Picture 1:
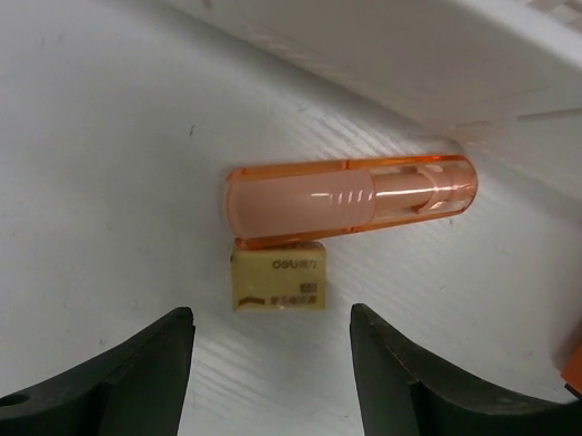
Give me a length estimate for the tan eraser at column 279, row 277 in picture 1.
Roughly 1.3 in.
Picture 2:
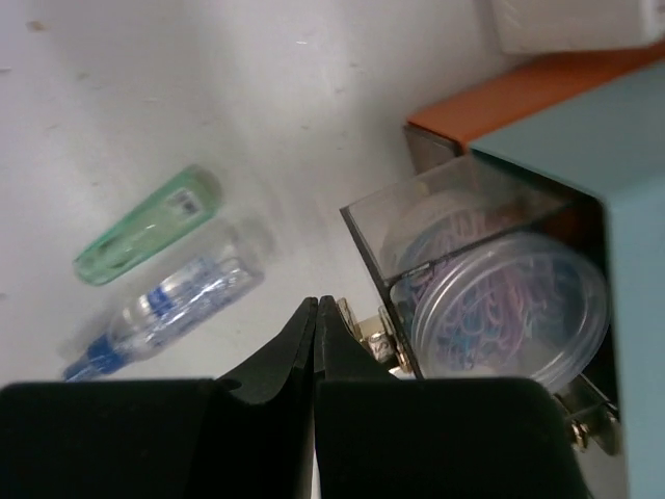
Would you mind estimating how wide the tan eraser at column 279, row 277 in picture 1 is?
Around 0.9 in, I'd say.
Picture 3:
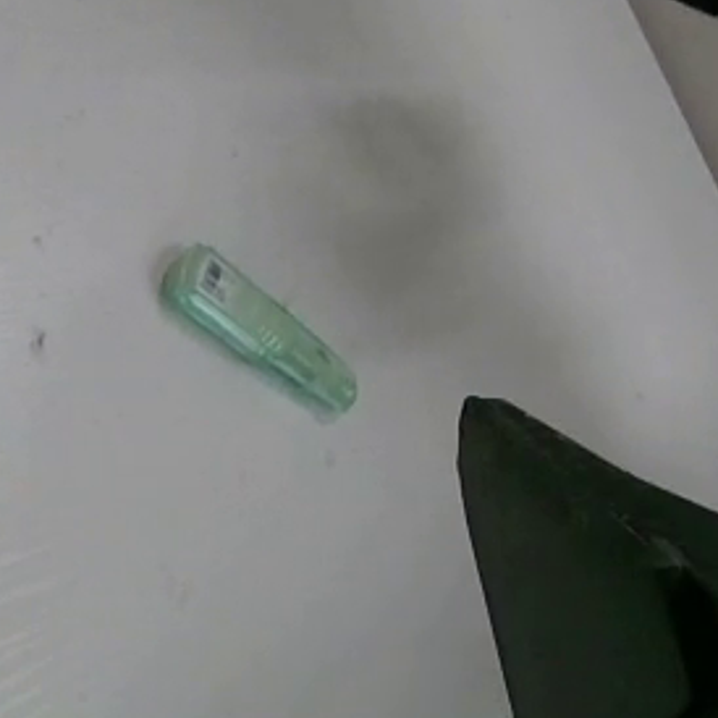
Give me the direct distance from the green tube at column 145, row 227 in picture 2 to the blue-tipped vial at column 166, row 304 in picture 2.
1.9 in
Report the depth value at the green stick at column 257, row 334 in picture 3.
14.1 in from the camera.
